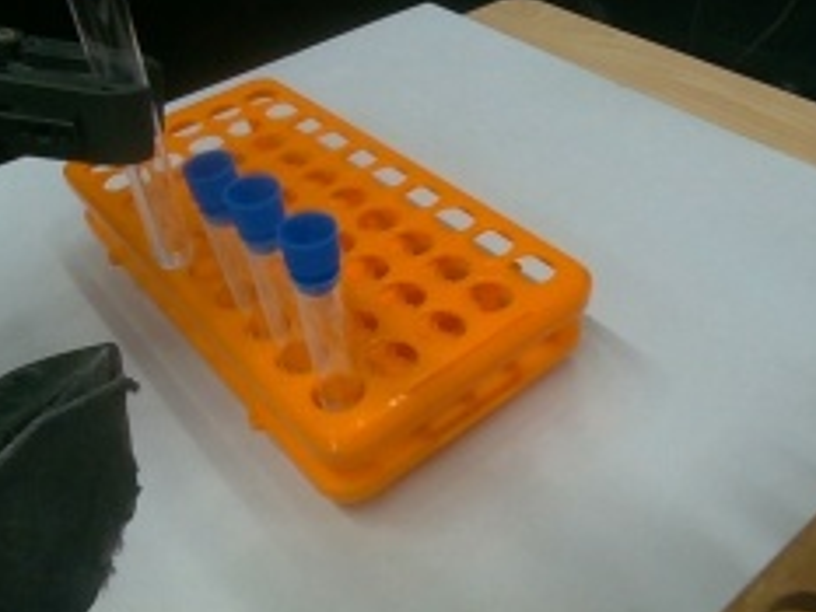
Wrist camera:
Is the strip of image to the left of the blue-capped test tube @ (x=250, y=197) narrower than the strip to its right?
yes
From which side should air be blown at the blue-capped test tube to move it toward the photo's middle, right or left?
left
